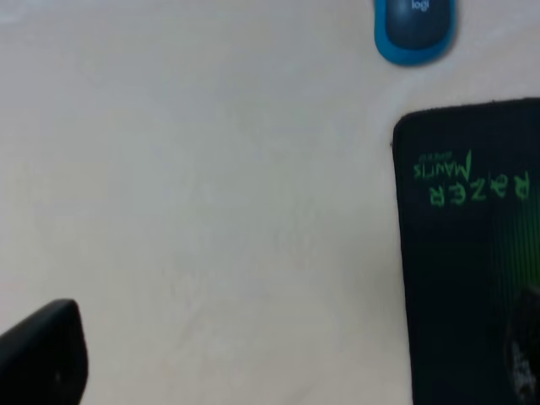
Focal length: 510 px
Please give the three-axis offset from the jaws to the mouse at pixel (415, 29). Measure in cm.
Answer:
right 9.0; up 4.9; forward 25.2
